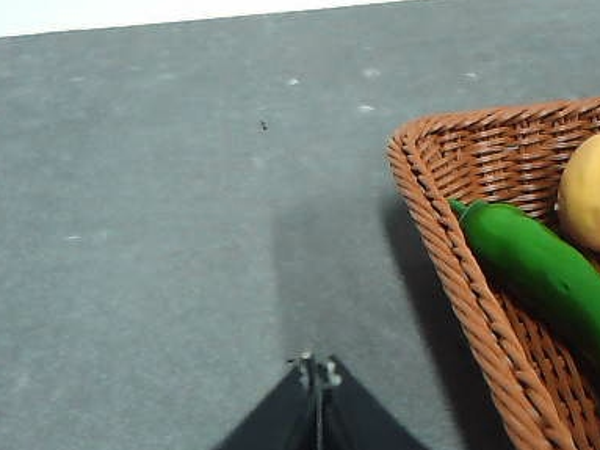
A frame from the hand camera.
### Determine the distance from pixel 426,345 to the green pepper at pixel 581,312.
67 mm

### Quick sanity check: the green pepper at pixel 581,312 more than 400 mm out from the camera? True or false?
false

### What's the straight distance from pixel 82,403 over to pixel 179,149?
220 mm

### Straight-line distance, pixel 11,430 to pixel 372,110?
320 mm

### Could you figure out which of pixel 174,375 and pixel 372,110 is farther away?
pixel 372,110

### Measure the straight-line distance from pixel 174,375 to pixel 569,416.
156 mm

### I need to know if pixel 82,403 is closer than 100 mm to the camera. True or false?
false

